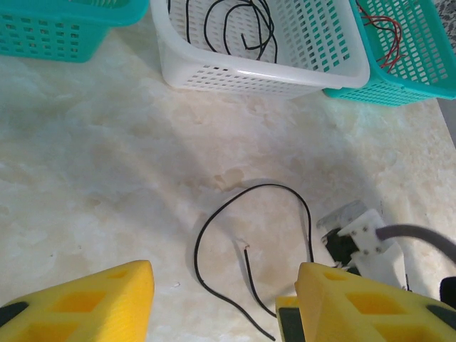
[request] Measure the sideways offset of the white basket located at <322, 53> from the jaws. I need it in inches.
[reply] right: 5.1
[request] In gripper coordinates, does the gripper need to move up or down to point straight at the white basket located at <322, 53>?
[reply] up
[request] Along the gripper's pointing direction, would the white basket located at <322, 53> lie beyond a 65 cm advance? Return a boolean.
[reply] false
